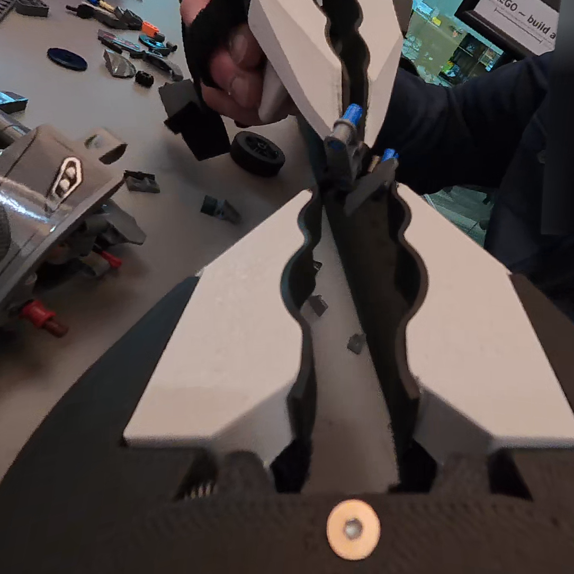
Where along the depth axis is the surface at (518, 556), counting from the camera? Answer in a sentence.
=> From where the picture was taken, the surface at (518, 556) is about 0.048 meters away.
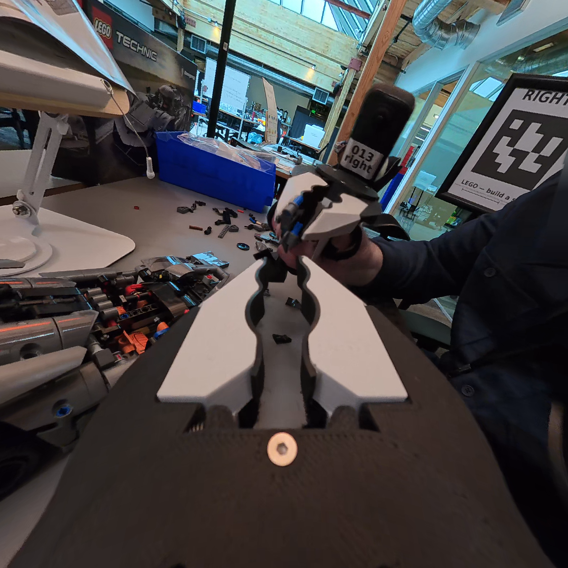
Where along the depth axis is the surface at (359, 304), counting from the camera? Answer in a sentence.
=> From where the picture was taken, the surface at (359, 304) is about 0.095 meters away.
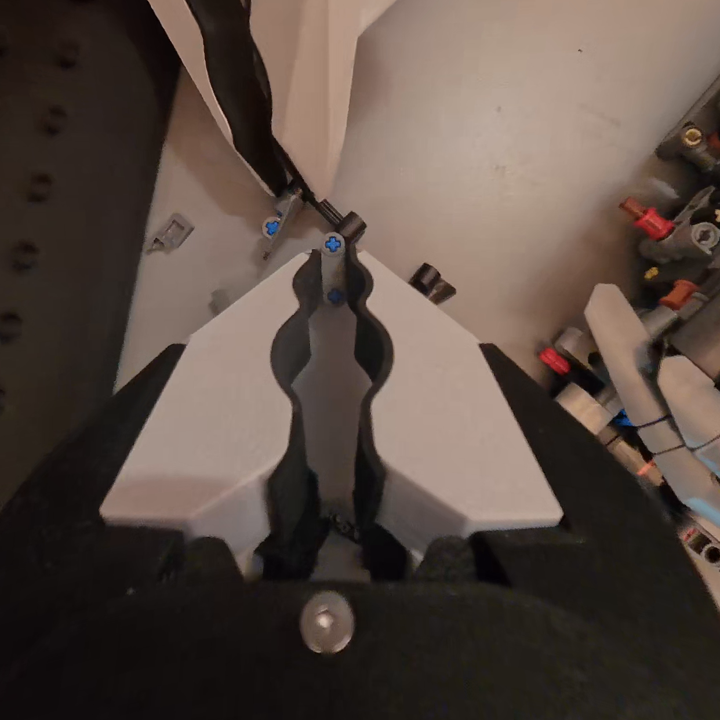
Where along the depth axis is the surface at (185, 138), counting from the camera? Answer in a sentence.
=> From where the picture was taken, the surface at (185, 138) is about 0.151 meters away.
